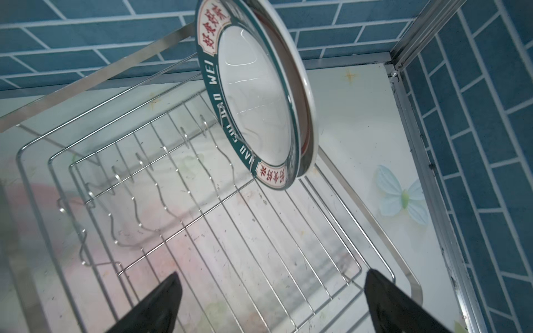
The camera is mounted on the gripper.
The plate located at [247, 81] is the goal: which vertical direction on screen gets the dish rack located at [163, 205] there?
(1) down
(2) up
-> (2)
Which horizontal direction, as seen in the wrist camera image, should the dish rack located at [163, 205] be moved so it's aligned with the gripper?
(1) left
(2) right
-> (2)
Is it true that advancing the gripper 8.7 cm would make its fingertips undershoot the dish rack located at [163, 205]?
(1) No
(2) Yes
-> (2)
